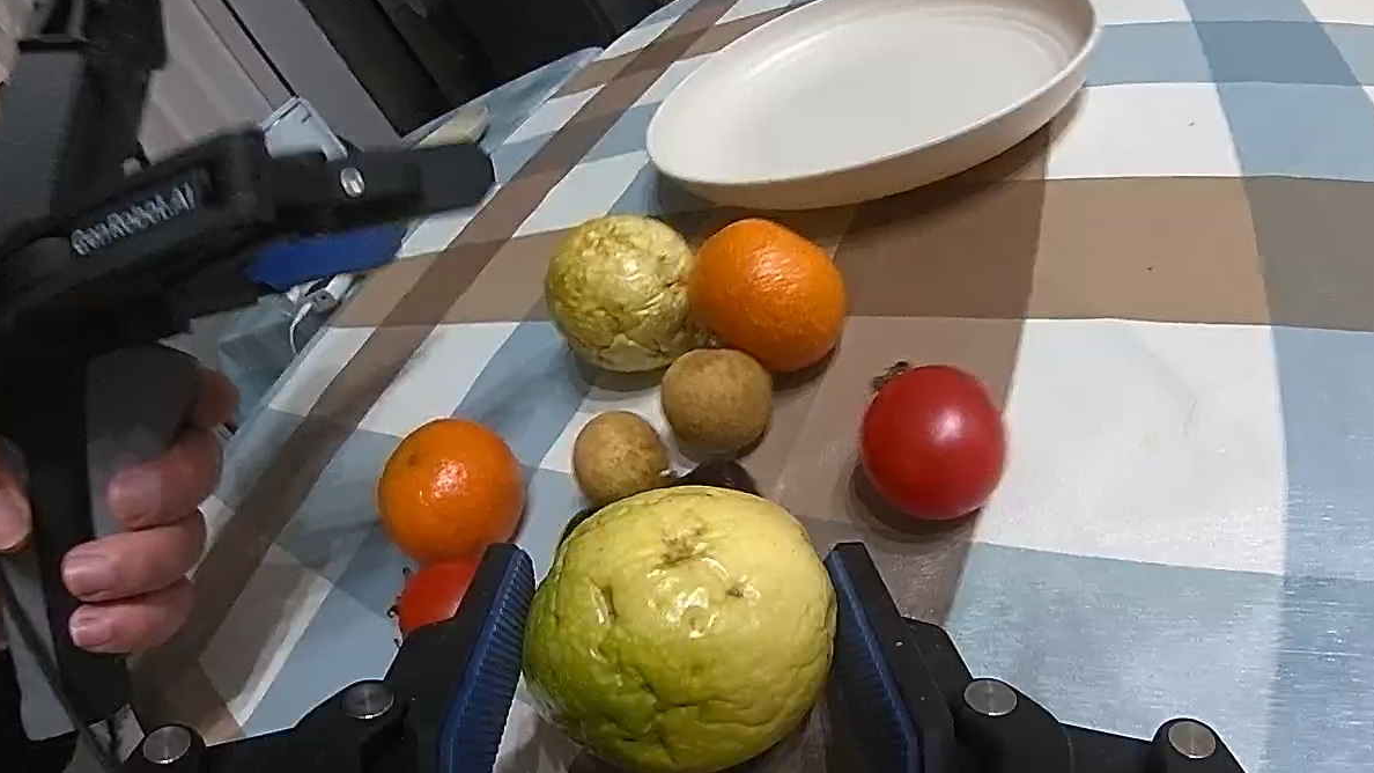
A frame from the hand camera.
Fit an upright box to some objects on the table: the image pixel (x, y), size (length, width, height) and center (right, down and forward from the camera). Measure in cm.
- red tomato: [932, 437]; [2.6, 2.4, 2.7]; [5.1, 1.6, 13.4] cm

